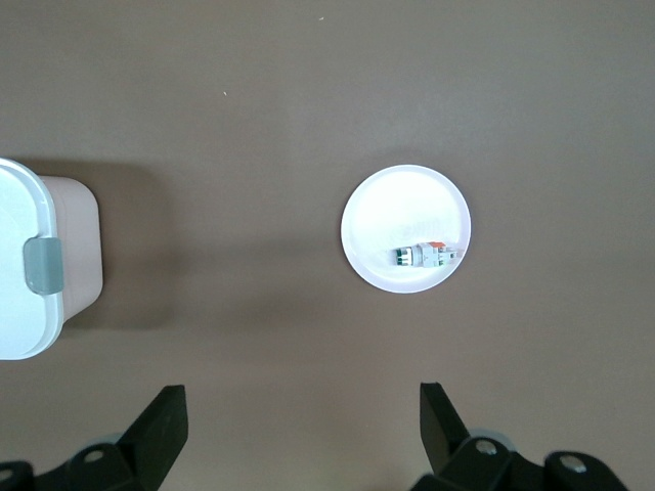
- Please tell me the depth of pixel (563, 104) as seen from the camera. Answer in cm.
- I'd estimate 55.0 cm.
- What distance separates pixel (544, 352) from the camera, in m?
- I'd say 0.610 m.
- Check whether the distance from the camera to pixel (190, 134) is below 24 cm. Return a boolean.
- False
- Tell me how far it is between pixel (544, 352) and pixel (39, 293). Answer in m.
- Roughly 0.692 m.
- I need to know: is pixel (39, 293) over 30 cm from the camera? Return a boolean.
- True
